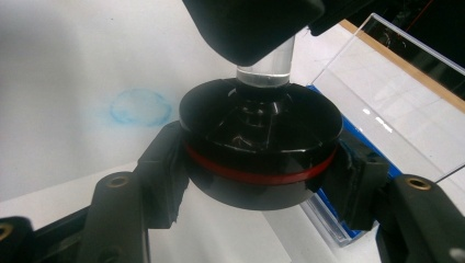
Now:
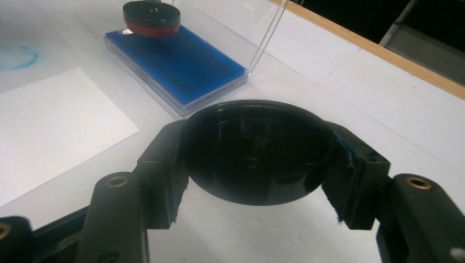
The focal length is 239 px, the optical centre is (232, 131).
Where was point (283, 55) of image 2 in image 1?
[439, 158]
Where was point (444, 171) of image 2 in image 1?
out of view
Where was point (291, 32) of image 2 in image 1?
[439, 122]
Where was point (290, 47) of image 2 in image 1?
[444, 147]
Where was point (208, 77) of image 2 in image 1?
hidden
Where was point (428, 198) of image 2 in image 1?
on the gripper
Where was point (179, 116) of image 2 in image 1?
[334, 244]
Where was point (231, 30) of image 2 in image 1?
[371, 107]
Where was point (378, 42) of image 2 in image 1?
out of view
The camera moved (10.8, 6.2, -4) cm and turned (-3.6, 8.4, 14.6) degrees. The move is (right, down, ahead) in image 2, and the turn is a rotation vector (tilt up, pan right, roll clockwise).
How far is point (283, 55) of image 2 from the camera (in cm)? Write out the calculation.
Match in image 1: (439, 158)
Lens distortion: small
With the camera's turn undone = (439, 158) rotated by (3.6, -8.4, -14.6) degrees = (383, 98)
Disparity in x = 383 - 283 = 100 px
Pixels from centre = 383 - 232 = 151 px
Depth = (focal length * move right - pixels from centre * move ahead) / disparity = (239 * 10.8 - 151 * (-4)) / 100 = (2581.2 - (-604)) / 100 = 3185.2 / 100 = 31.9 cm
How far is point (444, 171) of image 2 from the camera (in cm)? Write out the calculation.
Match in image 1: out of view, so can't triangulate
Depth by eye: about 22.3 cm
